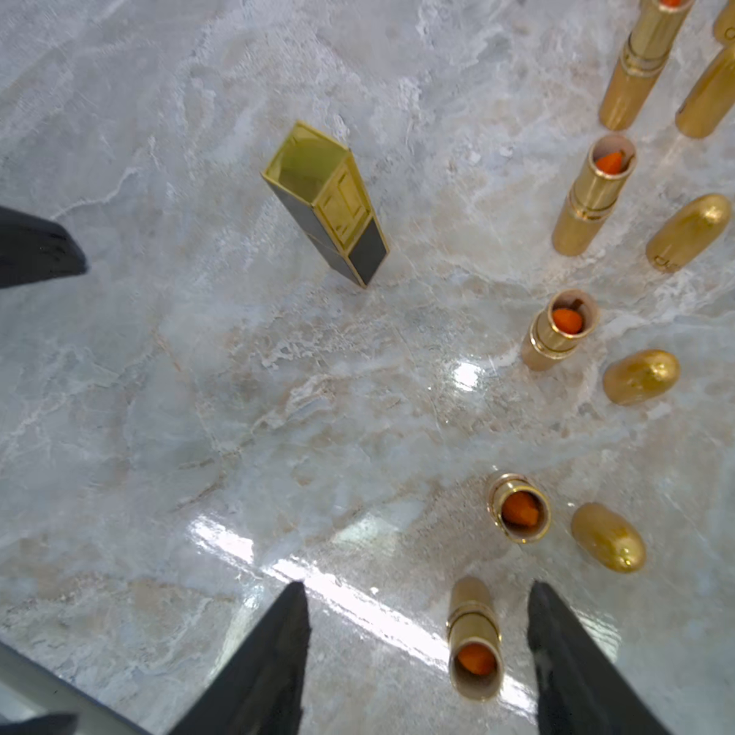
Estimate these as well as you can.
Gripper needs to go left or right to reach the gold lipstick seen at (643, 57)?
right
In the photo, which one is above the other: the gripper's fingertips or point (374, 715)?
the gripper's fingertips
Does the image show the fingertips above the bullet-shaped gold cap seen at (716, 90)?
no
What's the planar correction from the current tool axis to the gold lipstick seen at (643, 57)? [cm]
8.9 centimetres to the right, 11.9 centimetres up
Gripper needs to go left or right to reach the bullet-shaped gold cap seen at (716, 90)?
right
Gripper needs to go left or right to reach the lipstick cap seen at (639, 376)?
right
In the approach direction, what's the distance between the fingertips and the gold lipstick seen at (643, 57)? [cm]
14.3 centimetres
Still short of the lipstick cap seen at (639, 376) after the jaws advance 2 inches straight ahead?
yes
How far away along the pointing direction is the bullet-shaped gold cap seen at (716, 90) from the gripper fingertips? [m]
0.151 metres
